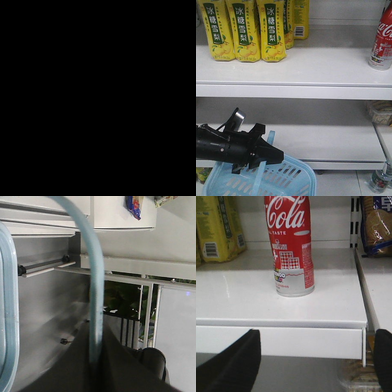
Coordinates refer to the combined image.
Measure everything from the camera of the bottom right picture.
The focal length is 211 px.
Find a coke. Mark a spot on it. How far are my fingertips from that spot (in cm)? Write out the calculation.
Where the fingertips would meet: pixel (318, 343), depth ~ 12.0 cm
Coke: pixel (290, 244), depth ~ 24.2 cm
Forward = object depth - fingertip depth = 24.2 - 12.0 = 12.2 cm
Right of the fingertips ~ -3.2 cm
Down from the fingertips ~ -8.3 cm
Distance = sqrt(forward**2 + right**2 + down**2) = sqrt(12.2**2 + (-3.2)**2 + (-8.3)**2) = 15.1 cm
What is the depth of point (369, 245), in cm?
41.1
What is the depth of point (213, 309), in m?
0.248
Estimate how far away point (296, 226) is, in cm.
23.7
